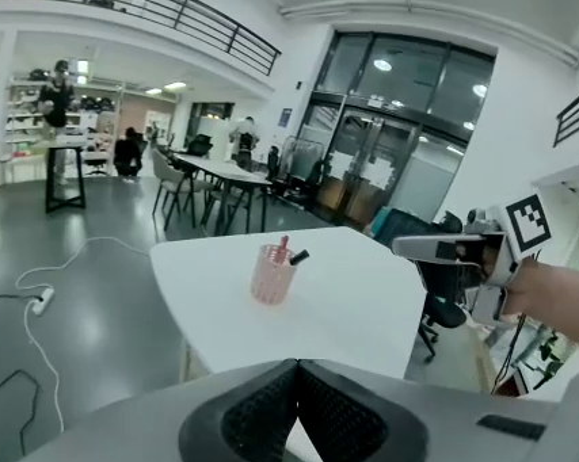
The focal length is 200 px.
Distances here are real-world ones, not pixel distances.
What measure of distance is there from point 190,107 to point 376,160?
523.9 centimetres

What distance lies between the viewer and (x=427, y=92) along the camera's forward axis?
10.408 ft

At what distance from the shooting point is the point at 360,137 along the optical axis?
4029 mm

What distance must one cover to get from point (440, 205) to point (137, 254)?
4.274 meters

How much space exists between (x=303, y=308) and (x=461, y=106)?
465.1cm

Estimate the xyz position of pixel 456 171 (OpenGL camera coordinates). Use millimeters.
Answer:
(2800, 1104, -2889)

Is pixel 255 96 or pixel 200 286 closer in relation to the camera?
pixel 200 286

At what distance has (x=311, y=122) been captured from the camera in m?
4.607

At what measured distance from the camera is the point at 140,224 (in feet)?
6.568

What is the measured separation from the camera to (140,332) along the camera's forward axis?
92.3cm

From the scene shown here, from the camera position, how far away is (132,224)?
1948 mm

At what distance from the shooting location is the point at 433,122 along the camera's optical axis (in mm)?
3153

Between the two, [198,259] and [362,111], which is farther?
[362,111]

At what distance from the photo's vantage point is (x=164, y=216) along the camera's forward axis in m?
2.369

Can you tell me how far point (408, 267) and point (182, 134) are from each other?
6.455 m

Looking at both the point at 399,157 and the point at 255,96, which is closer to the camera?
the point at 399,157

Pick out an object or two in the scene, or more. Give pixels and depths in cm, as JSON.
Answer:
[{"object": "holder", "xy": [270, 277], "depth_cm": 39.8}]

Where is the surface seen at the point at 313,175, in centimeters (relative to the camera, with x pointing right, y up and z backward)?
(50.2, 116.8, -425.3)
